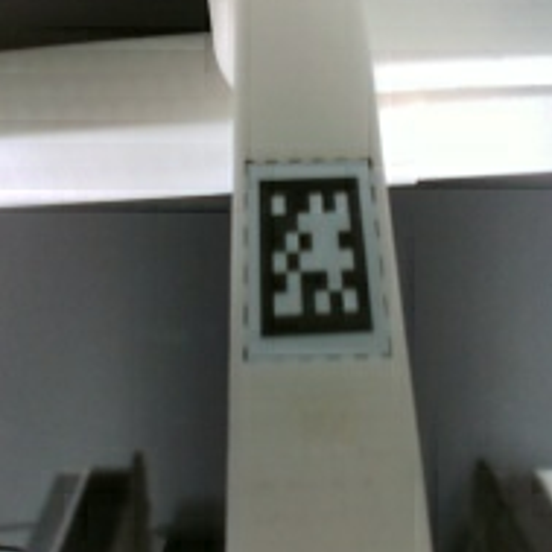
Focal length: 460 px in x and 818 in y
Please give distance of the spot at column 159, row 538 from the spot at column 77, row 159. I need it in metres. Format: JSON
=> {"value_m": 0.293}
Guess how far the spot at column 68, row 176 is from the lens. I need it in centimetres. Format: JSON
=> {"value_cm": 17.1}
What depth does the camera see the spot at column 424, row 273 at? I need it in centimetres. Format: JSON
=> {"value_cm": 23.4}
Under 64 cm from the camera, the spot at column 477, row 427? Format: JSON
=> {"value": true}
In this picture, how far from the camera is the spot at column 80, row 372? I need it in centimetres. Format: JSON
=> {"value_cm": 29.2}
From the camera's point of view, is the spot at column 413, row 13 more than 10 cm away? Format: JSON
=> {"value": true}
